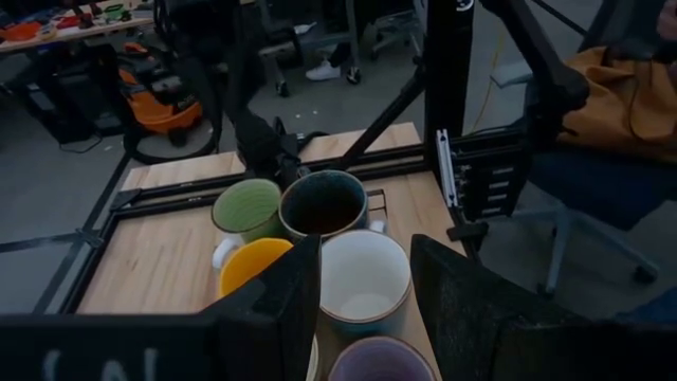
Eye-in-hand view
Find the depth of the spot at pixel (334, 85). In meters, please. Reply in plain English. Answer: 2.91 m or so.
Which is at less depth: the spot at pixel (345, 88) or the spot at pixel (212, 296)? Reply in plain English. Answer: The spot at pixel (212, 296), it seems.
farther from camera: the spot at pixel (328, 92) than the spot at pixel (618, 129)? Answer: Yes.
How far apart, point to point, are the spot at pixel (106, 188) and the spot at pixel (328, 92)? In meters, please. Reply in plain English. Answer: About 1.78 m apart.
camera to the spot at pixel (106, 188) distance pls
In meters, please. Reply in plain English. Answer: Somewhere near 2.32 m.
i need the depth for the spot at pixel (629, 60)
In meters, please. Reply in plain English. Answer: About 1.04 m.
